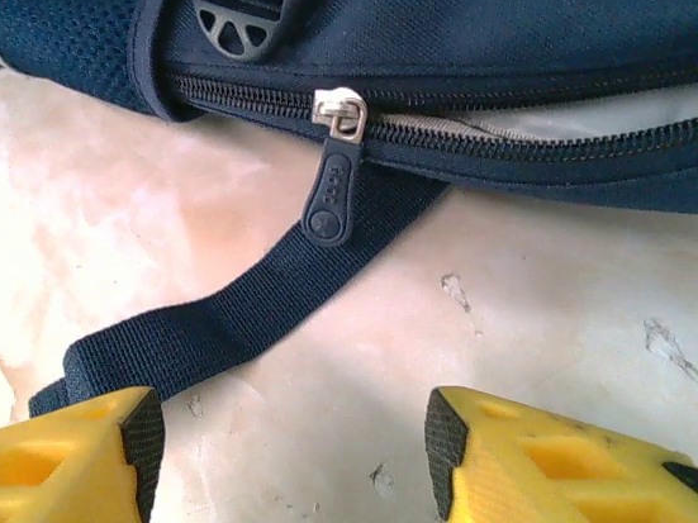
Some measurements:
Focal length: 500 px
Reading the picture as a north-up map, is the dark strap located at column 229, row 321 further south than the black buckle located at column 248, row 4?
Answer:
yes
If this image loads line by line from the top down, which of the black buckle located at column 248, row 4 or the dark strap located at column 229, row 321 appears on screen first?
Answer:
the black buckle
